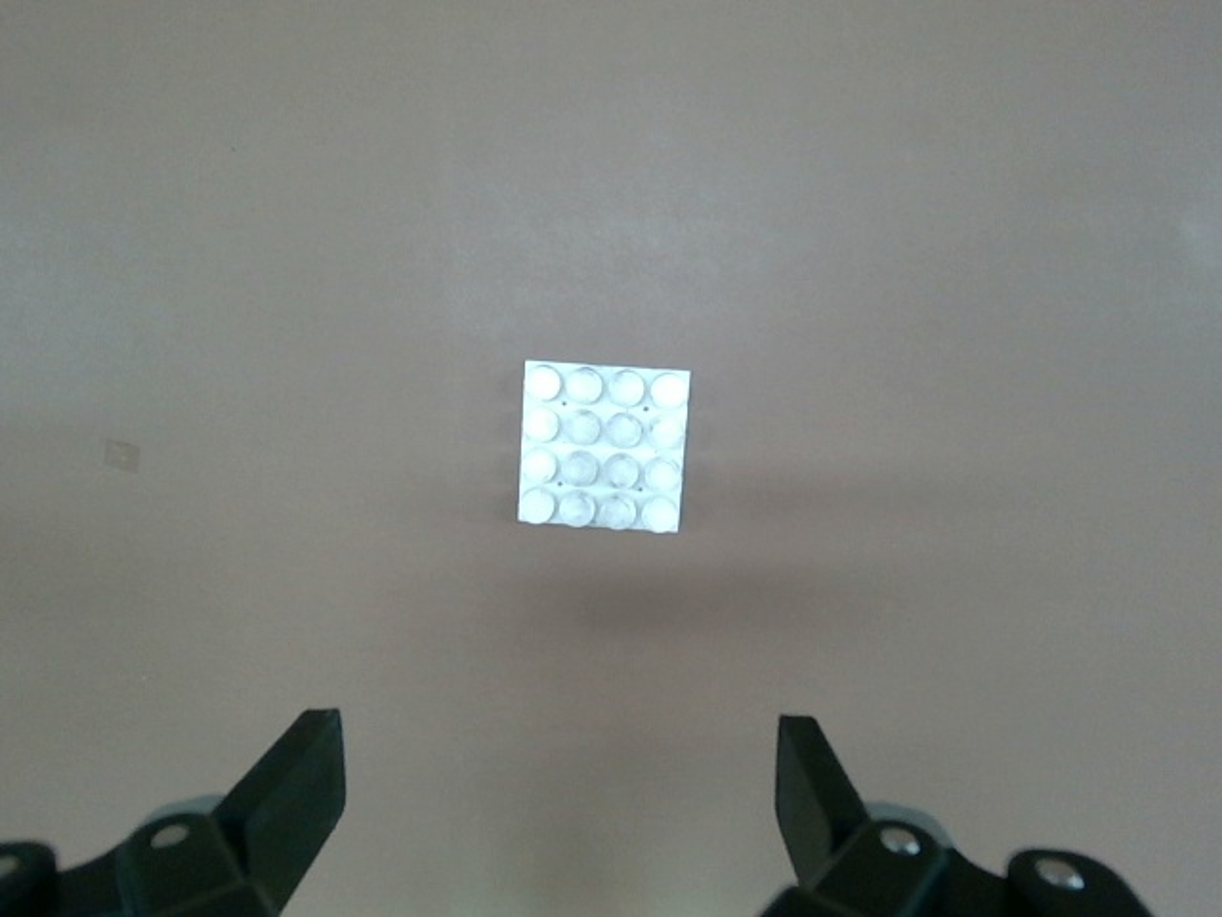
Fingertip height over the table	0.42 m.
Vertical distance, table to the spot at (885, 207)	0.00 m.
